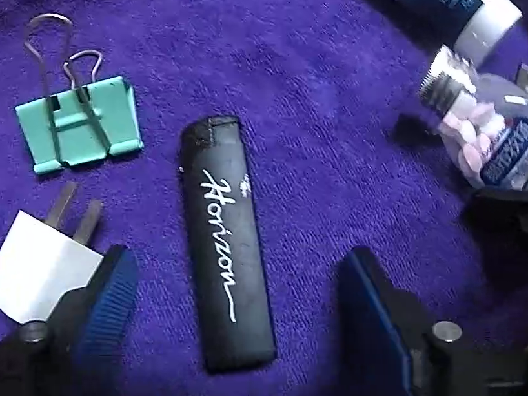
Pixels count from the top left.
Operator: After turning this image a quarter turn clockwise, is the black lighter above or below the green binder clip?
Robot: below
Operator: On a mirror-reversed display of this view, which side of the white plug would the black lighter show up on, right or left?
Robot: left
